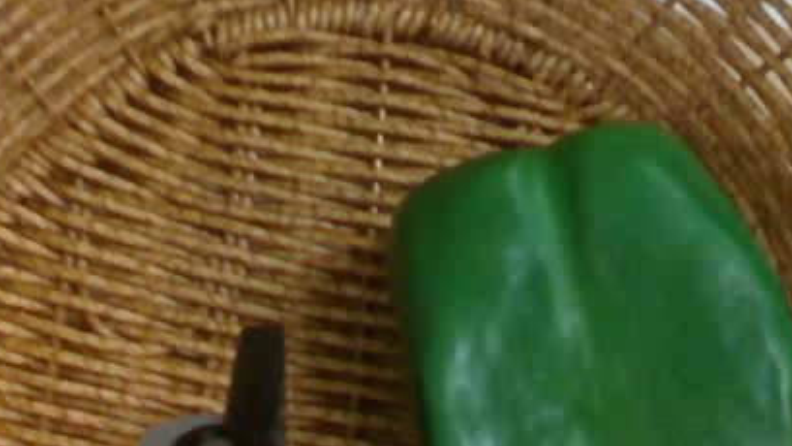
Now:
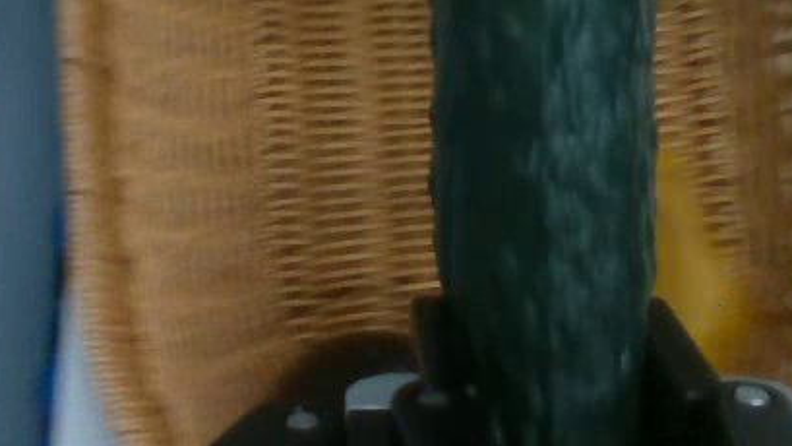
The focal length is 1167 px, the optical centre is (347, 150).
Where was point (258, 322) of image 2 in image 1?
out of view
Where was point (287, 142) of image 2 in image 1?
out of view
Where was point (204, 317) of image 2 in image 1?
out of view
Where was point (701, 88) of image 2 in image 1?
out of view
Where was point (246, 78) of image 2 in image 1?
out of view
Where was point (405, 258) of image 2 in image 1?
out of view
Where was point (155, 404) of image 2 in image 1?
out of view
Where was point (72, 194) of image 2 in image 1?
out of view
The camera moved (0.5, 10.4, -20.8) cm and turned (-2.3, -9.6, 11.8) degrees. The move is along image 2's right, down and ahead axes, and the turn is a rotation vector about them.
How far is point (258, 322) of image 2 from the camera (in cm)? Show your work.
Same point in image 1: out of view, so can't triangulate
Estimated depth ~ 42.5 cm
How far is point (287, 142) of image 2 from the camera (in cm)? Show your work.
Same point in image 1: out of view, so can't triangulate
Estimated depth ~ 44.3 cm
